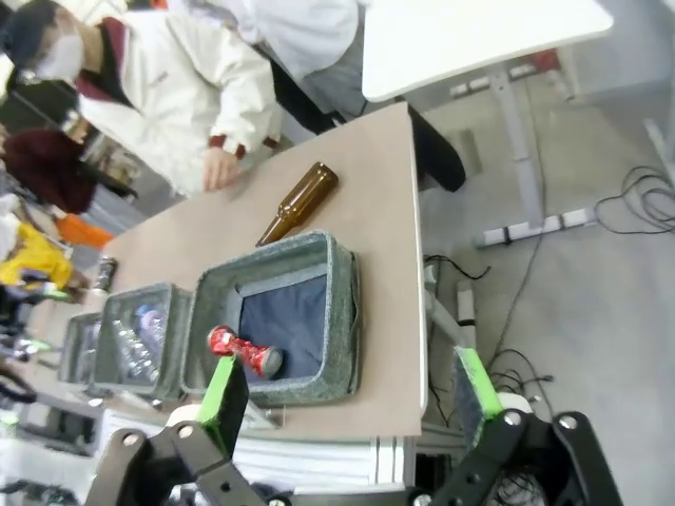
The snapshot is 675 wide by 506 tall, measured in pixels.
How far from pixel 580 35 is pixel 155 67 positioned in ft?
3.061

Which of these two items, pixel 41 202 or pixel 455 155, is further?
pixel 41 202

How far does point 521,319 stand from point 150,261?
129.0 centimetres

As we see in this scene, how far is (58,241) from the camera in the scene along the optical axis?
2.411 meters

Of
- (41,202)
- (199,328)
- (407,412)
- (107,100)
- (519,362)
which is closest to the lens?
(407,412)

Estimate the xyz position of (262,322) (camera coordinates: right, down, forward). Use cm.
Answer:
(-12.9, 10.1, 63.8)

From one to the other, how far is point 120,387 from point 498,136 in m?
1.881

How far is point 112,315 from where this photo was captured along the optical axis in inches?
32.04

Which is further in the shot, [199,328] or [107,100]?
[107,100]

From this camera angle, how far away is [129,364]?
775 mm

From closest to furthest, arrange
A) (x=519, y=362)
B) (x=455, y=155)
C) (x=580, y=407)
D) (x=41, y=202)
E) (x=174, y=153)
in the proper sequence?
(x=174, y=153) < (x=580, y=407) < (x=519, y=362) < (x=455, y=155) < (x=41, y=202)

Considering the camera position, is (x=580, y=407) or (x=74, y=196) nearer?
(x=580, y=407)

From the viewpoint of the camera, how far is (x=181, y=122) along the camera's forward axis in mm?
867

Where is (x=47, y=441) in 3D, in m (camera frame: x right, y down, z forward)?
(-1.740, 1.074, 1.642)

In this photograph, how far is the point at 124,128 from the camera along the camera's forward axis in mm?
845

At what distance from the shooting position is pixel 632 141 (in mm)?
1306

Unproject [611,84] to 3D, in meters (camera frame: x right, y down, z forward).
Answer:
(1.298, -0.844, 1.348)

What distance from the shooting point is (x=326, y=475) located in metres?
0.597

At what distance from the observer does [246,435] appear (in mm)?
724

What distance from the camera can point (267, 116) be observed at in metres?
0.860

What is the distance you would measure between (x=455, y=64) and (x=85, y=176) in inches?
79.62

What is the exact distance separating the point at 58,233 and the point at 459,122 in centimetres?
288.7

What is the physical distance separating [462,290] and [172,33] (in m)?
1.372
